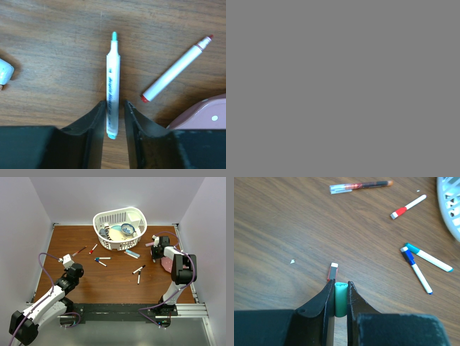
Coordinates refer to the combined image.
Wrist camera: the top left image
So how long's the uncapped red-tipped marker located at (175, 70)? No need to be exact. Around 9 cm
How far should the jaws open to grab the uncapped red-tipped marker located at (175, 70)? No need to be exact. Around 1 cm
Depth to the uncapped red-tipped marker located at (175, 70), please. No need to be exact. Around 14 cm
